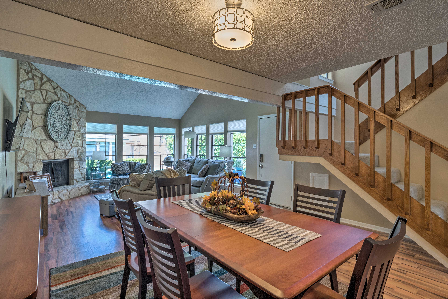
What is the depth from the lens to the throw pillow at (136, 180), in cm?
399.2
